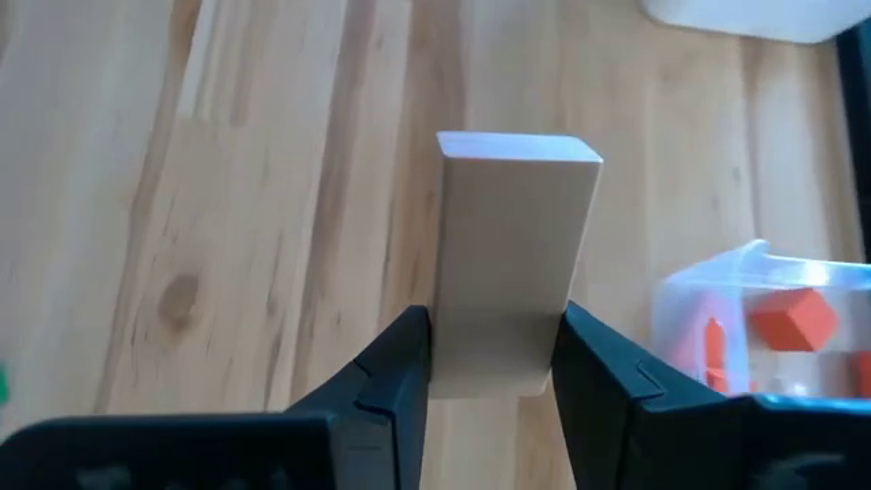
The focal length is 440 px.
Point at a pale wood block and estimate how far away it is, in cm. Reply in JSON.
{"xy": [521, 177], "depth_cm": 9.0}
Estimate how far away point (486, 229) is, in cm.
9.6
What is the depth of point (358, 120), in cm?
29.0
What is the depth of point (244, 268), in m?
0.256
